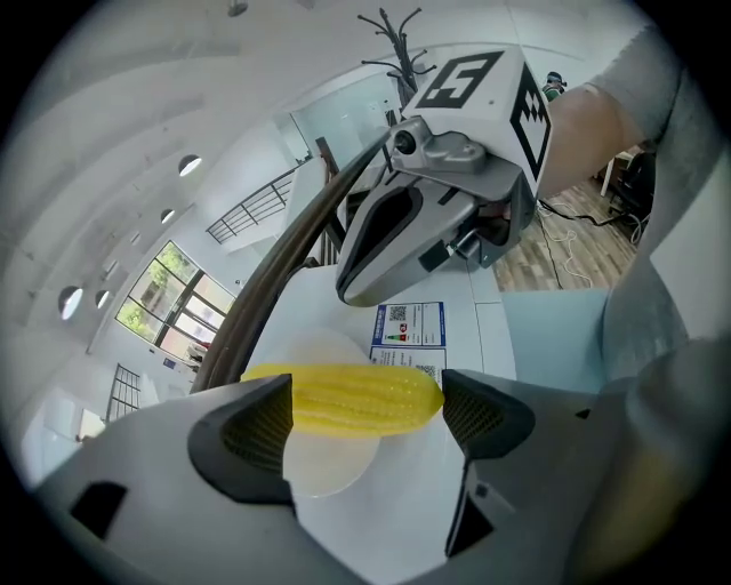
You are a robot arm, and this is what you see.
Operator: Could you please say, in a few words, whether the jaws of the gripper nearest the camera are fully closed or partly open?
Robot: Partly open, around an object.
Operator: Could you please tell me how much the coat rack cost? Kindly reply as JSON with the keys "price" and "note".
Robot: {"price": null, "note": "Sorry, the price can't be told from the photo."}
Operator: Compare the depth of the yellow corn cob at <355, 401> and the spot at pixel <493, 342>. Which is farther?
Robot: the spot at pixel <493, 342>
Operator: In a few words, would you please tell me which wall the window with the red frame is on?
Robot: The window's frame is dark, not red.
